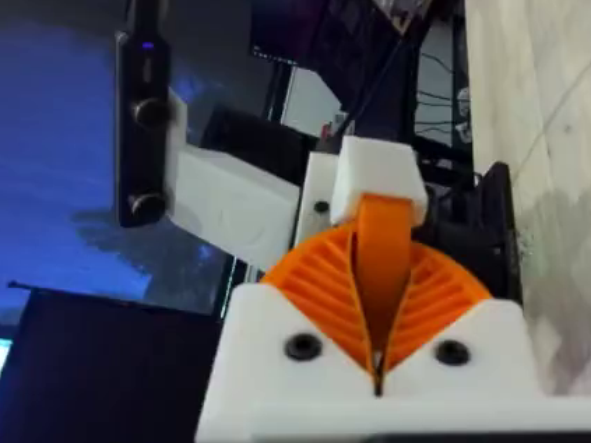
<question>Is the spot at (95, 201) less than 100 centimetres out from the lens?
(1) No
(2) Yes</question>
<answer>1</answer>
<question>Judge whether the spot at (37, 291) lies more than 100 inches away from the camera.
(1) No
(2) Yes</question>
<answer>1</answer>
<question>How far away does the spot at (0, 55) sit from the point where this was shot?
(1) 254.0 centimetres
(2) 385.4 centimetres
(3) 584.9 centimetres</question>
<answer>1</answer>
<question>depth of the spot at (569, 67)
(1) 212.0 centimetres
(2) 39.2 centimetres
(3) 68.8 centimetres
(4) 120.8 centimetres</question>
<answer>2</answer>
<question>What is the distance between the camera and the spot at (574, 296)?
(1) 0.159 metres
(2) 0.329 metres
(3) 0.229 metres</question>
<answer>2</answer>
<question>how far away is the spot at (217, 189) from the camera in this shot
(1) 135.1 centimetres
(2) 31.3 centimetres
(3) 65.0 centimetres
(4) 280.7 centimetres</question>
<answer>2</answer>
